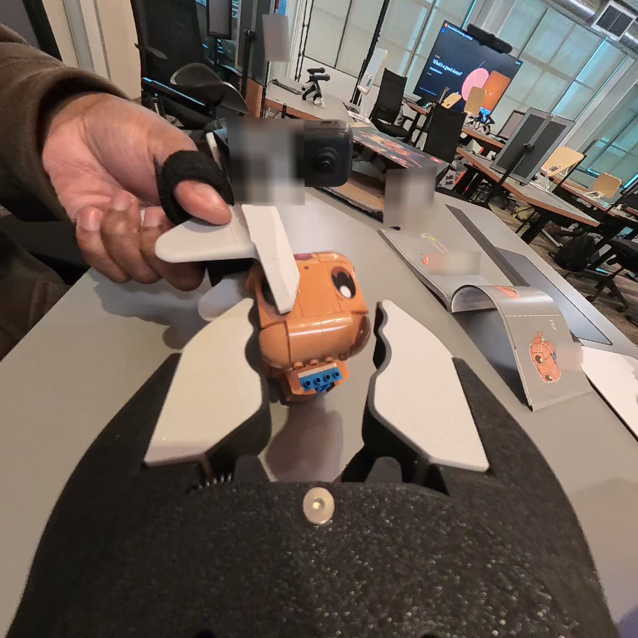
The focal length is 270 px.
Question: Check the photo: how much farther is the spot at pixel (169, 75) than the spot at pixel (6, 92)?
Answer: around 1.705 meters

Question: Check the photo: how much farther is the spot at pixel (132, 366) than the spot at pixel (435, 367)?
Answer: around 0.096 meters

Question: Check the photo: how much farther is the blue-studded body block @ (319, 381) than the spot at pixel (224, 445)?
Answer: around 0.114 meters

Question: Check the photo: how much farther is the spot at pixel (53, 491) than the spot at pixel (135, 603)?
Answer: around 0.092 meters

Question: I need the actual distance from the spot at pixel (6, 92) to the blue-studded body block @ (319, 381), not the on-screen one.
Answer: around 0.253 meters

